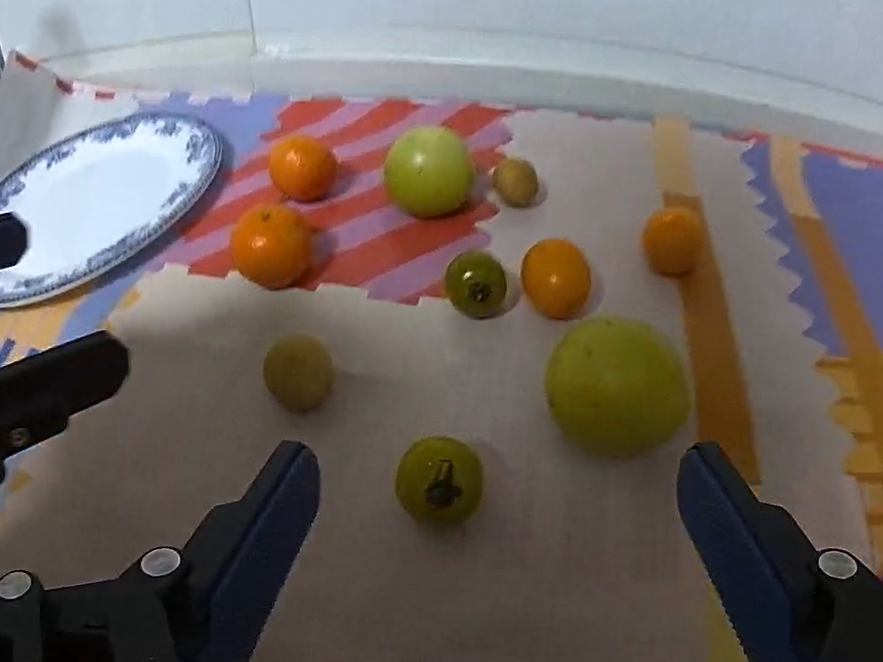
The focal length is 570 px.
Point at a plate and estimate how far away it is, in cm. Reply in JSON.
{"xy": [110, 188], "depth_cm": 32.2}
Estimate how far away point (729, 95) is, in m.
0.36
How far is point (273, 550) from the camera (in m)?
0.08
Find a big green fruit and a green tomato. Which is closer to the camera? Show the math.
Big green fruit: at (614, 379), depth: about 17.8 cm
Green tomato: at (477, 283), depth: about 23.9 cm
Comparison: 17.8 < 23.9
Answer: big green fruit
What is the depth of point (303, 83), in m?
0.39
